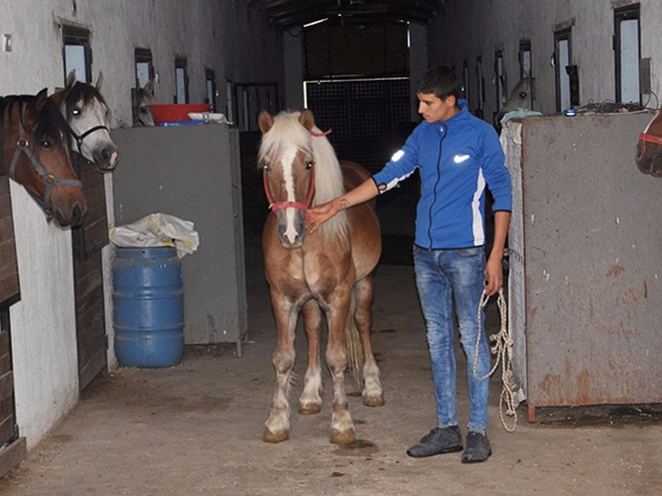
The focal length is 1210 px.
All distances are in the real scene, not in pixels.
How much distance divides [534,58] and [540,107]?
0.62 meters

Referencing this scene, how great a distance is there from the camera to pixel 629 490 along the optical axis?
5054mm

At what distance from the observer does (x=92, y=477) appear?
18.0 feet

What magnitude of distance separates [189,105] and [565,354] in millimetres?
3593

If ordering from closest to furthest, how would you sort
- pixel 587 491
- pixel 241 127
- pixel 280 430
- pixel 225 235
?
pixel 587 491 → pixel 280 430 → pixel 225 235 → pixel 241 127

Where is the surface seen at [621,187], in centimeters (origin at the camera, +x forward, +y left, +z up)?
(606, -146, 31)

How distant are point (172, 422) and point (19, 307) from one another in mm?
1150

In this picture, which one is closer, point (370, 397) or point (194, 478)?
point (194, 478)

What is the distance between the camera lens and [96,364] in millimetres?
7440

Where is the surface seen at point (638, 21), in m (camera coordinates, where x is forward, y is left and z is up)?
(6.73, -1.71, 1.26)

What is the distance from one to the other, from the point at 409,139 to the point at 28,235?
1924 millimetres

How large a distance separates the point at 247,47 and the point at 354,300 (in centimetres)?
1301

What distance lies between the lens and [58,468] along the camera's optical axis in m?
5.64

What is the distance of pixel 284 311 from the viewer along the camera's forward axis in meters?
6.11

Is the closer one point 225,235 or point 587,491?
point 587,491

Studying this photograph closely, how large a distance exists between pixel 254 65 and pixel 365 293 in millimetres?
13917

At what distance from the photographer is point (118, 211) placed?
802 cm

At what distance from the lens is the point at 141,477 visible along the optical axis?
5461 millimetres

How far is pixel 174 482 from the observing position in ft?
17.6

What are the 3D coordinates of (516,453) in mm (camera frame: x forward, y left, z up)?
(5666, -870, -963)

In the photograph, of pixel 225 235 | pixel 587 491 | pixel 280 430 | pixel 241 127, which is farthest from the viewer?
pixel 241 127

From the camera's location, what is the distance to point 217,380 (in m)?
7.52
